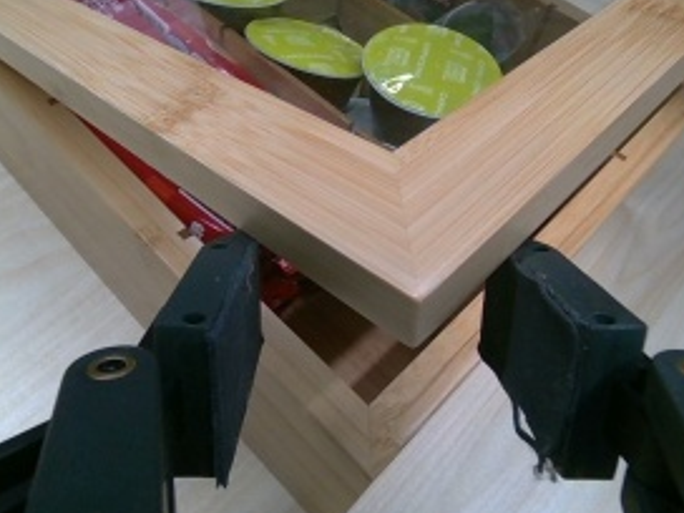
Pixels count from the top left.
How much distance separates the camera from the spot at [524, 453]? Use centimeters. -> I'd say 20.6 cm.
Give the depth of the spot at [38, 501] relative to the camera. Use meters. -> Estimated at 0.048 m.
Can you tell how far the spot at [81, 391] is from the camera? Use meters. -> Estimated at 0.062 m.
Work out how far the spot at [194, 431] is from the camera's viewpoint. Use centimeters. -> Its depth is about 7.3 cm.
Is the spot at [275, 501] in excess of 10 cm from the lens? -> Yep.
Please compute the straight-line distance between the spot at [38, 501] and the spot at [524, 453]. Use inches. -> It comes to 7.6 in.
